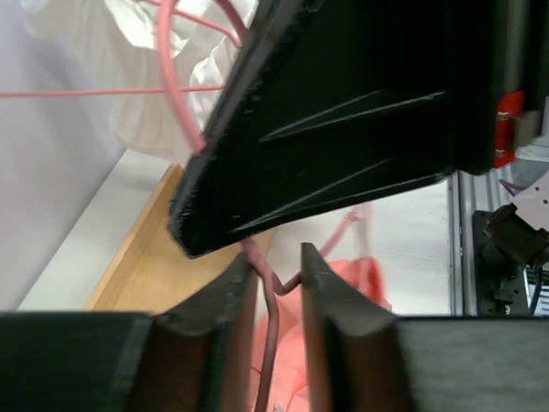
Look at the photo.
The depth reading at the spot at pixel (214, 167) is 9.5 cm.
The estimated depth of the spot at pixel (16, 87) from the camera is 55.6 cm.
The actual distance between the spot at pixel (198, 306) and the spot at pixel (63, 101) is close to 69.2 cm.
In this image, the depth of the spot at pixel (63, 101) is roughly 63.8 cm.
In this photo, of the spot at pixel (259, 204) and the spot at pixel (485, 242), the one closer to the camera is the spot at pixel (259, 204).
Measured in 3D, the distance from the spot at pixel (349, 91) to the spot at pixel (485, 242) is 60.2 cm.
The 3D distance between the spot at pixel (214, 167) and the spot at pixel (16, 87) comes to 62.3 cm.
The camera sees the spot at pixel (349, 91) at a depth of 9.1 cm.
